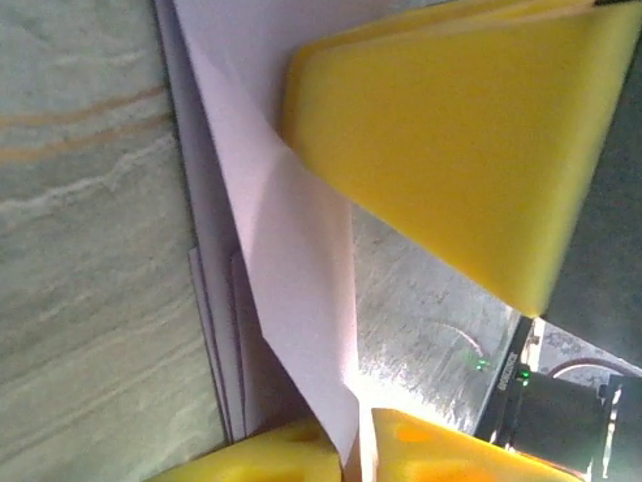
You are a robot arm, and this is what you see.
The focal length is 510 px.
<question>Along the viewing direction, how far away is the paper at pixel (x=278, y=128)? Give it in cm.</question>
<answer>7.4cm</answer>
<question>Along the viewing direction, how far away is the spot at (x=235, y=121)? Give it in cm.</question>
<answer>6.6cm</answer>
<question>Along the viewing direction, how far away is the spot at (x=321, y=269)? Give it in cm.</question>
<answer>8.7cm</answer>
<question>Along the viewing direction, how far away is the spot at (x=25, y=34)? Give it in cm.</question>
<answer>4.4cm</answer>
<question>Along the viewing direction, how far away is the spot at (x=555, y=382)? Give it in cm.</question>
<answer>37.5cm</answer>
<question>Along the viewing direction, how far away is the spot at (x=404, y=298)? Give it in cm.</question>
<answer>14.5cm</answer>
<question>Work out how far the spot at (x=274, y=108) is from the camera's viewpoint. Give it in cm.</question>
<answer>7.3cm</answer>
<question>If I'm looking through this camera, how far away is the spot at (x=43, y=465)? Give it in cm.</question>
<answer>5.3cm</answer>
